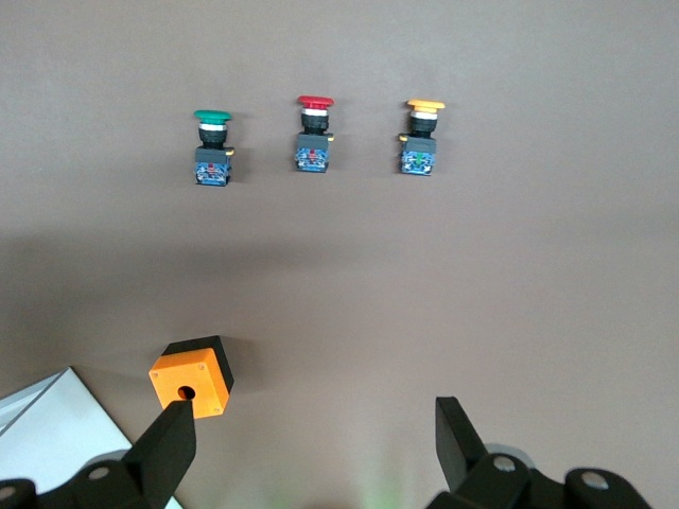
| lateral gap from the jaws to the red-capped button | Left: 0.017 m |
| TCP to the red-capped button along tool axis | 0.279 m |
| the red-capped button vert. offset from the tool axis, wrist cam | Up: 0.187 m |
